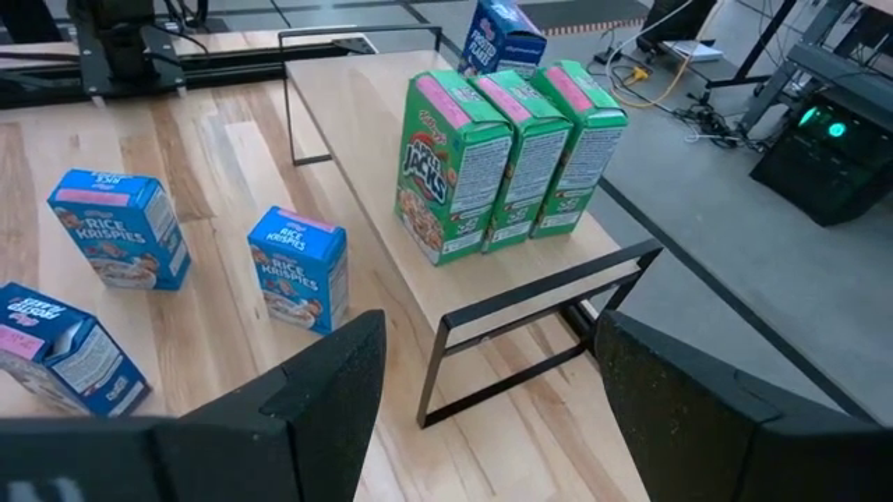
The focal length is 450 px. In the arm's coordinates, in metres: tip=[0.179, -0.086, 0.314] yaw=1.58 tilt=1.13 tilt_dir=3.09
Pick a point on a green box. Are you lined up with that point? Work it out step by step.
Green box: at (540, 126)
Going straight down, the gripper lands: below the image
Gap right in the image ≈ 0.055 m
Gap up in the image ≈ 0.202 m
Image right, in the arm's axes = (cos(yaw), sin(yaw)) = (cos(1.58), sin(1.58)) = (-0.009, 1.000)
Image up, in the arm's axes = (-sin(yaw), cos(yaw)) = (-1.000, -0.009)
Move = gap right · image right + gap up · image up = 0.055 · (-0.009, 1.000) + 0.202 · (-1.000, -0.009) = (-0.202, 0.053) m
Target = tip + move = (0.179, -0.086) + (-0.202, 0.053) = (-0.023, -0.033) m
Length of the move = √((-0.202)² + 0.053²) = 0.209 m
Lined up (within 0.02 m)? 0.209 ≥ 0.02, so no
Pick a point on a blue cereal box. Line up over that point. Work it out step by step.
Blue cereal box: at (113, 209)
Going straight down, the gripper lands: below the image
Gap right in the image ≈ -0.275 m
Gap up in the image ≈ 0.228 m
Image right, in the arm's axes = (cos(yaw), sin(yaw)) = (cos(1.58), sin(1.58)) = (-0.009, 1.000)
Image up, in the arm's axes = (-sin(yaw), cos(yaw)) = (-1.000, -0.009)
Move = gap right · image right + gap up · image up = -0.275 · (-0.009, 1.000) + 0.228 · (-1.000, -0.009) = (-0.226, -0.277) m
Target = tip + move = (0.179, -0.086) + (-0.226, -0.277) = (-0.047, -0.363) m
Length of the move = √((-0.226)² + (-0.277)²) = 0.357 m
Lined up already (within 0.02 m)? 0.357 ≥ 0.02, so no
